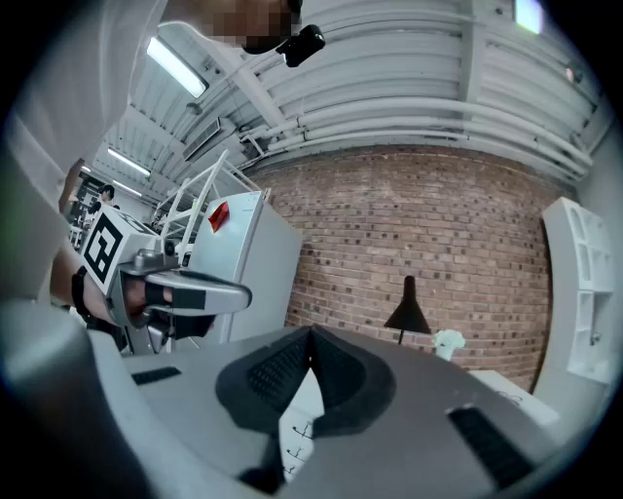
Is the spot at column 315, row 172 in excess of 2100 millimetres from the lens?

No.

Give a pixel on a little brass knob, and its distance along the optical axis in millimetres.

Not found.

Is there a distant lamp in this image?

Yes.

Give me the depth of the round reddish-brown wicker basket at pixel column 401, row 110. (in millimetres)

No round reddish-brown wicker basket in this image.

